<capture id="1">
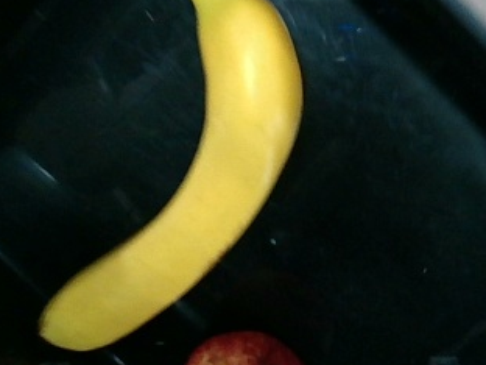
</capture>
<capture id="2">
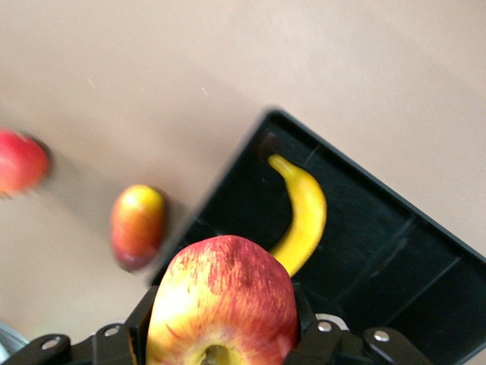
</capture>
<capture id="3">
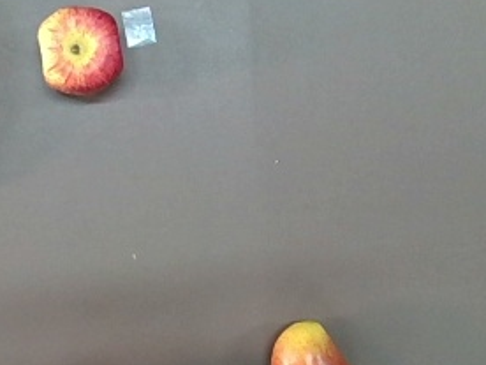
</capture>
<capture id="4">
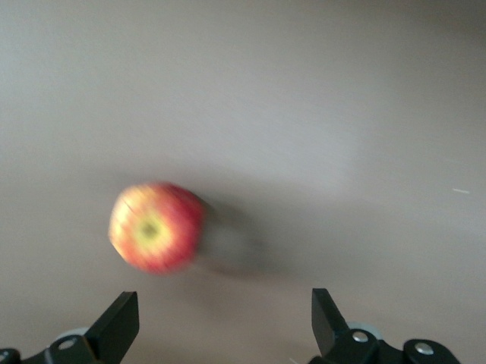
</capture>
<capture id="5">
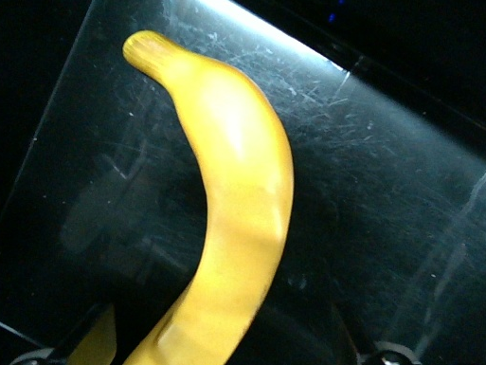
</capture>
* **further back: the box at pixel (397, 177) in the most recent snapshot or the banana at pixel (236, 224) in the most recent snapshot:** The box
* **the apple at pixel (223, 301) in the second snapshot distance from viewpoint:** 11.3 cm
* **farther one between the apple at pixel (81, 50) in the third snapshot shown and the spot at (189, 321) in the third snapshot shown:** The spot at (189, 321) in the third snapshot shown
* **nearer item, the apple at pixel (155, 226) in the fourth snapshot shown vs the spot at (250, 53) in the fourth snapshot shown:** The apple at pixel (155, 226) in the fourth snapshot shown
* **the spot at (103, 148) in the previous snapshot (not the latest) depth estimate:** 26.8 cm
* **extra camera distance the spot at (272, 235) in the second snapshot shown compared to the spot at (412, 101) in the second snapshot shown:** 6.7 cm
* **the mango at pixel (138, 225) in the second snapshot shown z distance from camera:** 36.2 cm
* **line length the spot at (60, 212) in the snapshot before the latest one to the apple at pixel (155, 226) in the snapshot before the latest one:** 12.3 cm
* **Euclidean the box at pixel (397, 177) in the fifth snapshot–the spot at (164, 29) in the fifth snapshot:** 12.7 cm
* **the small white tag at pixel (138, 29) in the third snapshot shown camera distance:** 57.1 cm
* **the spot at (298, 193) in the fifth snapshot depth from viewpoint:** 17.7 cm
